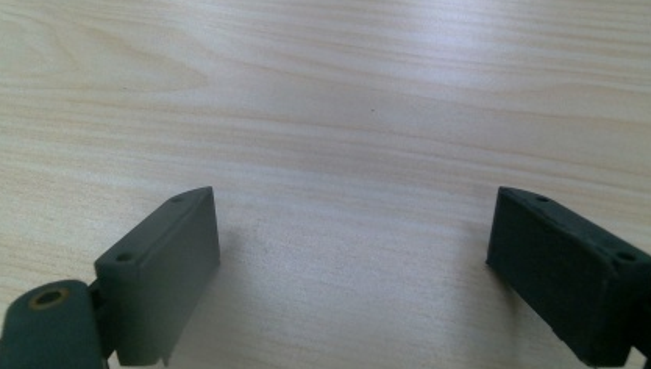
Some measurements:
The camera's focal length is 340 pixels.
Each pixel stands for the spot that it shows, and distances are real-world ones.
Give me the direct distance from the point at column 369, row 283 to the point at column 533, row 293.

43 millimetres

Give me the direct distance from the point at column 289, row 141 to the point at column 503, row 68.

99 millimetres

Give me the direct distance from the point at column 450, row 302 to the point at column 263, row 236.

60 millimetres

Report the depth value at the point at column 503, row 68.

146 millimetres

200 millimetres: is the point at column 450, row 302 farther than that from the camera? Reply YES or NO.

NO

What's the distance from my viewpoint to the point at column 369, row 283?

102 millimetres

